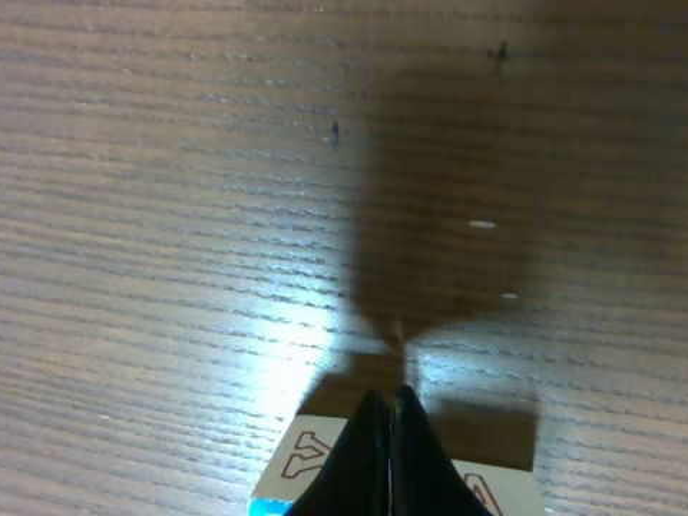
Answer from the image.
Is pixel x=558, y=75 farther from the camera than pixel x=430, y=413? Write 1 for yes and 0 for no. 0
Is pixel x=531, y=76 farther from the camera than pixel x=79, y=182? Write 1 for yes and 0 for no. 0
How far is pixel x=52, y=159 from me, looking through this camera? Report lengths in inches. 4.7
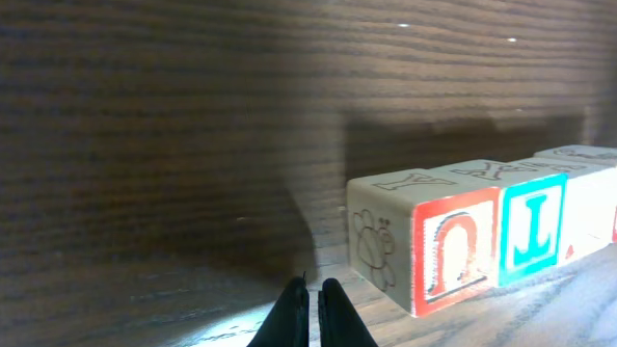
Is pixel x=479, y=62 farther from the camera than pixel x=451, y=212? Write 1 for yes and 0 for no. 1
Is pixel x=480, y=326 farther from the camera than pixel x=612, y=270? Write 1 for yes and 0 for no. 0
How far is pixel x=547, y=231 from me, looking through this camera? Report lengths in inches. 3.9
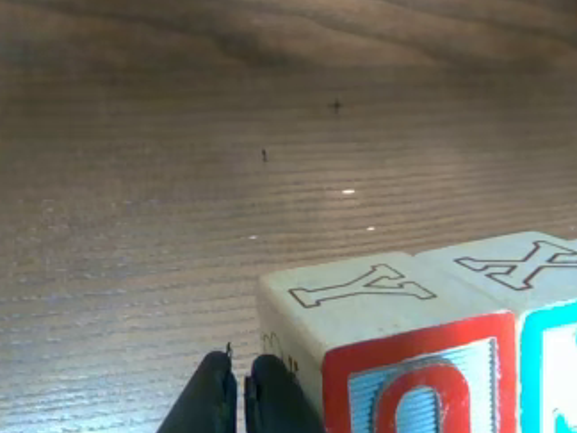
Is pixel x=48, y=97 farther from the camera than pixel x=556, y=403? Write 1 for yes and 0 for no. 1
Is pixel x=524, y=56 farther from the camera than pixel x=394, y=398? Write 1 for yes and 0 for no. 1
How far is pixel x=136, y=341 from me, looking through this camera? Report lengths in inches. 7.9
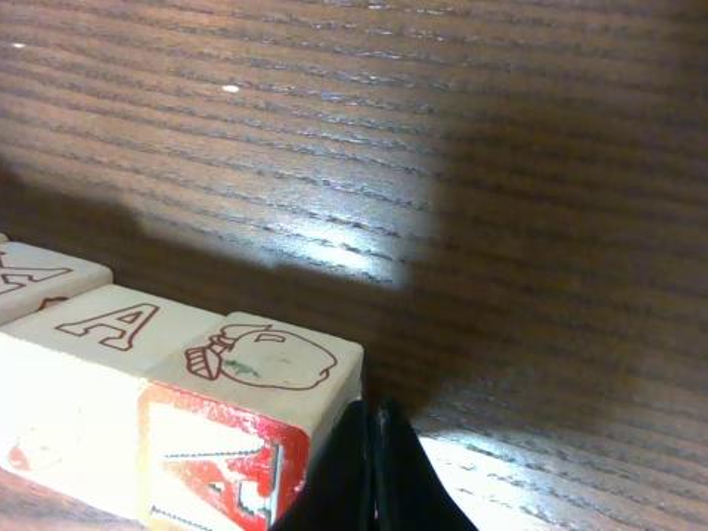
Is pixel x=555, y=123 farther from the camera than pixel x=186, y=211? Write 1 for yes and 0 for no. 0
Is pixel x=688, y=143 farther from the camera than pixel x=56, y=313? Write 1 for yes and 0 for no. 0
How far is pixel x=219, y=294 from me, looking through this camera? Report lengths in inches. 4.0
